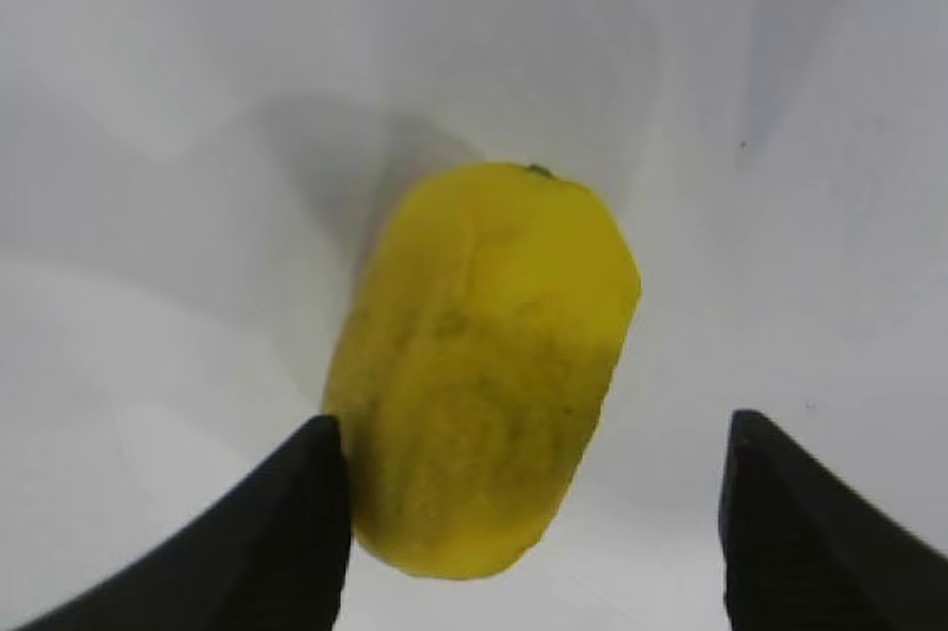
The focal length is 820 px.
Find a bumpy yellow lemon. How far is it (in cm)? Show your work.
Position in the image: (479, 349)
Edge pixels: (394, 565), (549, 177)
Apparent size = sqrt((549 - 394)^2 + (565 - 177)^2) = 418 px
Actual size: about 6.4 cm
Depth = focal length * actual size / apparent size = 820 * 6.4 / 418 = 12.6 cm
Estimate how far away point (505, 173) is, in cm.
12.9
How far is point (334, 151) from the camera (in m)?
0.144
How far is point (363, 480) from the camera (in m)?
0.123
